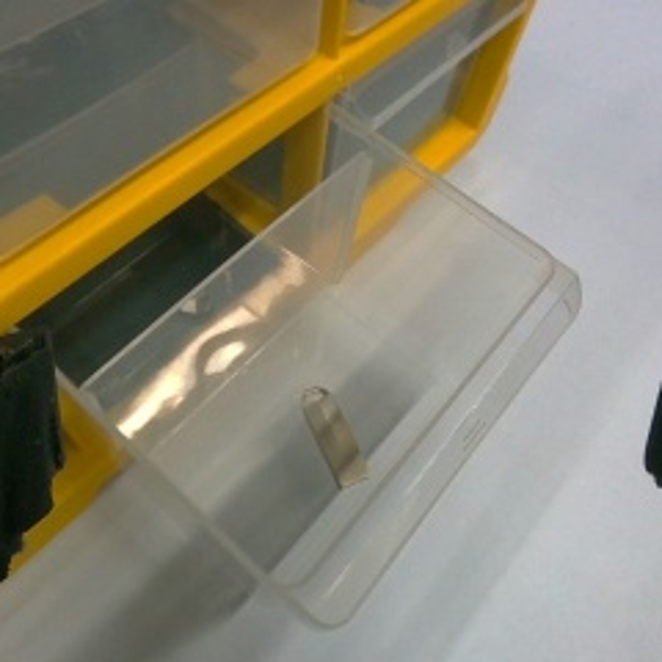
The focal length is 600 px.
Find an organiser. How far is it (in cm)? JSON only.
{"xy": [409, 346], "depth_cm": 26.8}
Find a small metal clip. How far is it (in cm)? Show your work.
Location: (332, 434)
Edge pixels: (310, 388), (357, 482)
Apparent size = √((357 - 310)² + (482 - 388)²) = 105 px
Physical size ≈ 3.7 cm
Depth = focal length × physical size / apparent size = 600 × 3.7 / 105 = 21.1 cm
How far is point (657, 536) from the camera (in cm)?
23.6
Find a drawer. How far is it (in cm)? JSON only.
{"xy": [20, 97], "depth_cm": 11.3}
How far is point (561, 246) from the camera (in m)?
0.30
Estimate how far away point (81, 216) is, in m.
0.14
